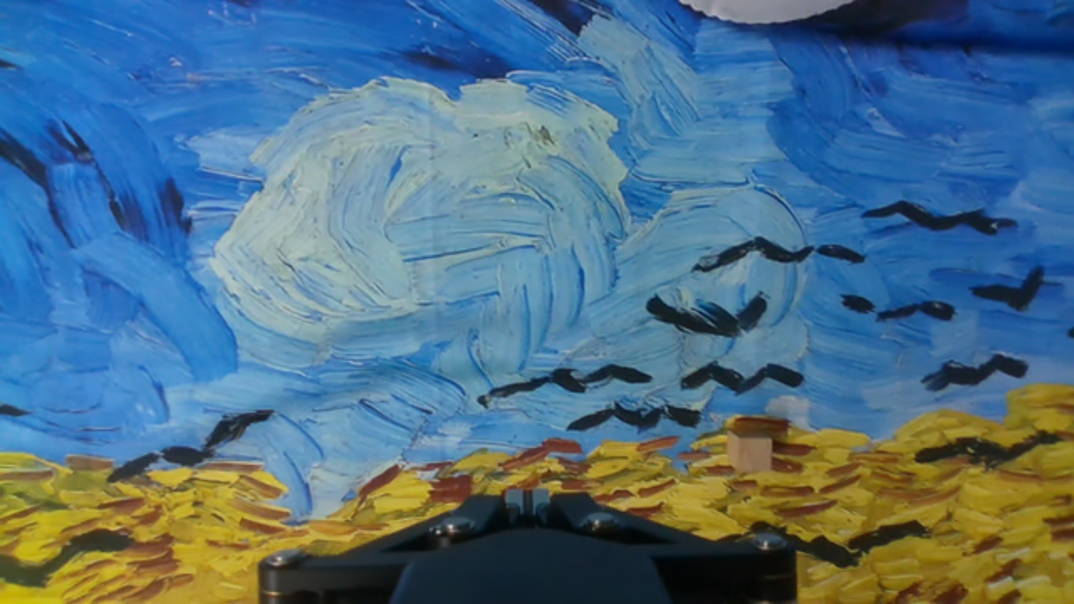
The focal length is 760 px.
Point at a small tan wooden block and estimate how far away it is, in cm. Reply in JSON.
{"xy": [747, 445], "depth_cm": 43.4}
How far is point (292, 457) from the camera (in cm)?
42.1
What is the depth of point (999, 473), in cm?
47.4
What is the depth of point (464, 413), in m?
0.430
